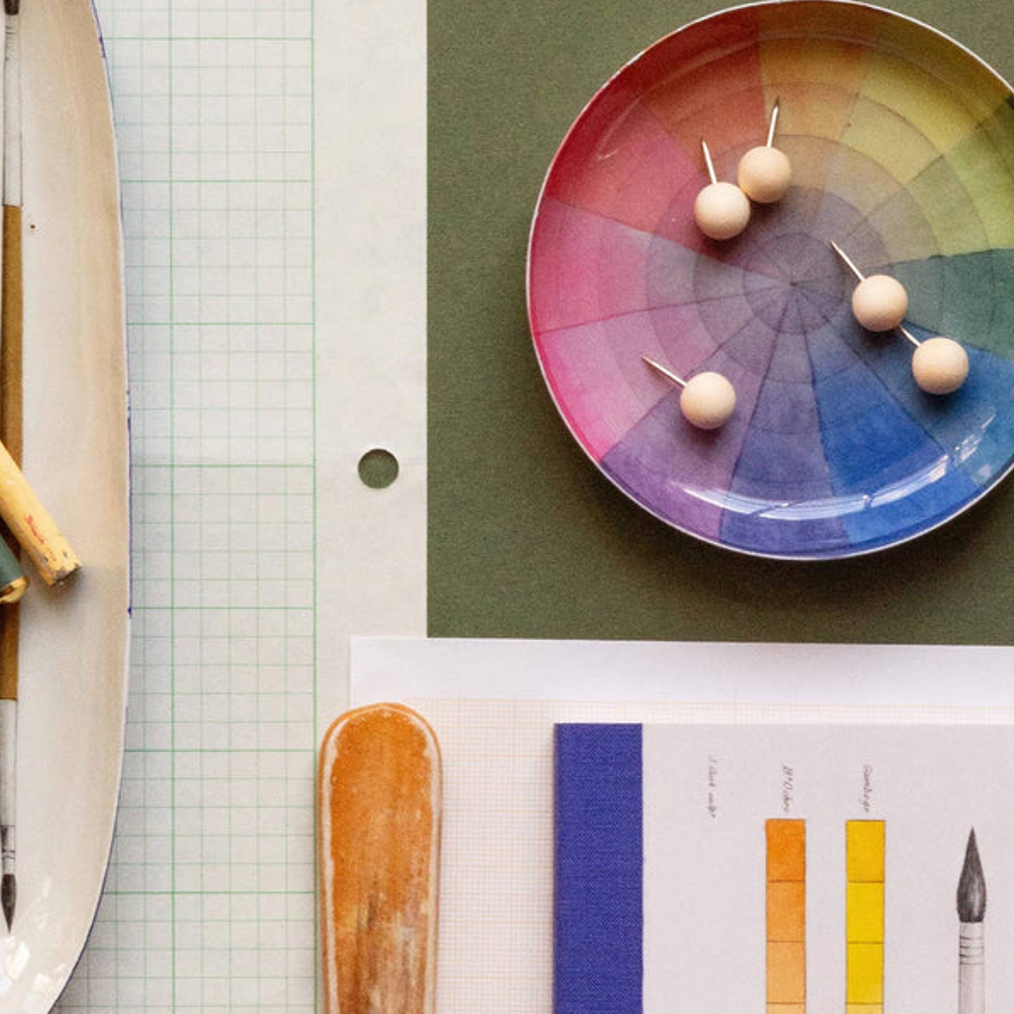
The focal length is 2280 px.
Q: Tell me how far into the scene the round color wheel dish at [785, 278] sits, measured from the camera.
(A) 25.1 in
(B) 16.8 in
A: (B)
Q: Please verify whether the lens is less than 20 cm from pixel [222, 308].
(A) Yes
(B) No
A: (B)
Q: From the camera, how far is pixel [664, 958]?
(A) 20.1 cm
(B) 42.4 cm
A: (B)
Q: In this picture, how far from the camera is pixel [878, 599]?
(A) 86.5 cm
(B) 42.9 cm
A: (B)
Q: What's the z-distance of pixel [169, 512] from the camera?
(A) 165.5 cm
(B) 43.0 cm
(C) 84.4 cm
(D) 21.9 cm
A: (B)
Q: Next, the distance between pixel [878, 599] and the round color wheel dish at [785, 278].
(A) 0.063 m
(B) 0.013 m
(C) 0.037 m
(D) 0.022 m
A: (A)
